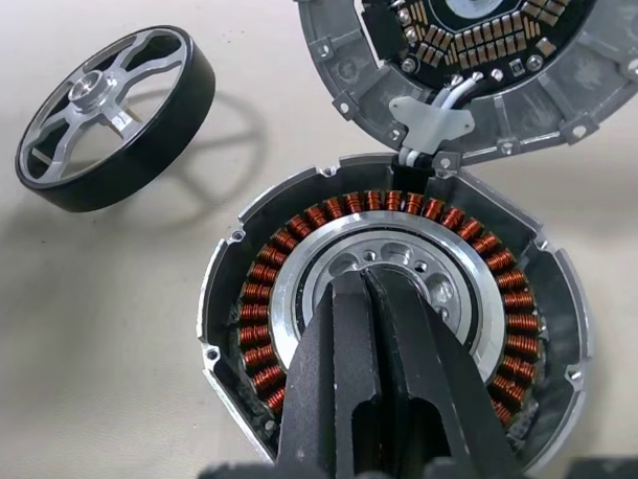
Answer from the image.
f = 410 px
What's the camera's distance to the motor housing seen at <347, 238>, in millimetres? 112 millimetres.
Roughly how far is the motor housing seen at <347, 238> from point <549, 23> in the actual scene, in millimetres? 71 millimetres.
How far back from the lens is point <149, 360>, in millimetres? 134 millimetres.
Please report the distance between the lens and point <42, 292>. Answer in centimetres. 15.3 centimetres.
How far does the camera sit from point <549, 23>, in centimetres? 9.7 centimetres.
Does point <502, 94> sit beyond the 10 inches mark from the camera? No.
